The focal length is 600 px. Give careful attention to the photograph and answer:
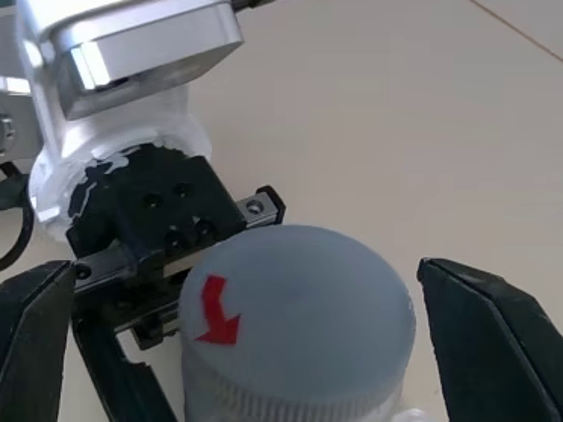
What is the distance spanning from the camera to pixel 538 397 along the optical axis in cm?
8.4

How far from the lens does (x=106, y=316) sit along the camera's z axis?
6.38 inches

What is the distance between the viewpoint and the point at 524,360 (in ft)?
0.294

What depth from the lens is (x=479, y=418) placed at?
99mm
